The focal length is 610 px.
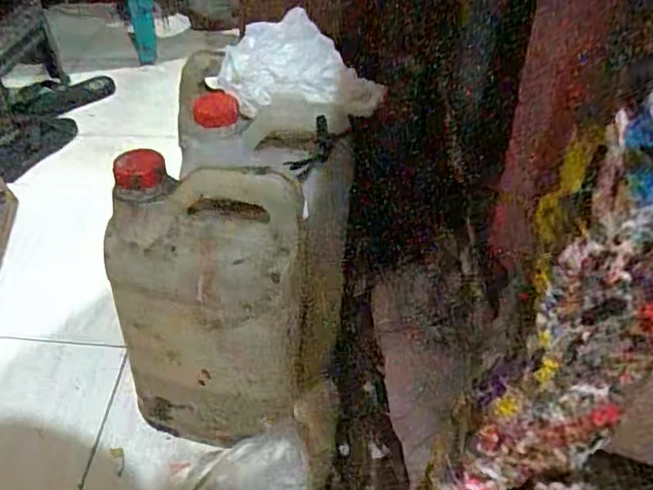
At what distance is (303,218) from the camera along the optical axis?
53.1 centimetres

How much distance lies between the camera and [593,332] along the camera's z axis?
0.178 meters

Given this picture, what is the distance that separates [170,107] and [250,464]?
960mm

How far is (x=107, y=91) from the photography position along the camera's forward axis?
148.9 cm

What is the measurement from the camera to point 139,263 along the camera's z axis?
0.522 m

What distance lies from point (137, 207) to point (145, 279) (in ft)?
0.217

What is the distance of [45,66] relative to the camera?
57.20 inches

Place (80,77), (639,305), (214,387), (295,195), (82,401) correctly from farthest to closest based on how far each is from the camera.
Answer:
1. (80,77)
2. (82,401)
3. (214,387)
4. (295,195)
5. (639,305)

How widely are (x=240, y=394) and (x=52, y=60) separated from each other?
3.949 feet

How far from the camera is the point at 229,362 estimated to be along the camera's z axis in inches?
22.06

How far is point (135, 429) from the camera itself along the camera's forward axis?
26.26 inches

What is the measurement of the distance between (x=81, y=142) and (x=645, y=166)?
4.452ft

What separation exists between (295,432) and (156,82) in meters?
1.083

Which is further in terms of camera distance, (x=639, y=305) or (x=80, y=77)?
(x=80, y=77)

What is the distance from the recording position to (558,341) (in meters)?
0.181

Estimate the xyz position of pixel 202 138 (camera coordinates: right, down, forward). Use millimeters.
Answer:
(-128, -108, 609)

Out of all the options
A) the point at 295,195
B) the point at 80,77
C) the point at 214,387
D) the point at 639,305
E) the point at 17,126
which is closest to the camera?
the point at 639,305

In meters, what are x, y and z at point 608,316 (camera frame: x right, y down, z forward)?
(0.070, 0.019, 0.173)

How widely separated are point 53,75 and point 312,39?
107.6 centimetres

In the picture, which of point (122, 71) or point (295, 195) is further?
point (122, 71)

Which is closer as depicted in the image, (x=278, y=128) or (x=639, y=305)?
(x=639, y=305)

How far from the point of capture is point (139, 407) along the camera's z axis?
0.667 meters

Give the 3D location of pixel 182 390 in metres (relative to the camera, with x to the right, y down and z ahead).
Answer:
(-0.148, 0.149, 0.598)
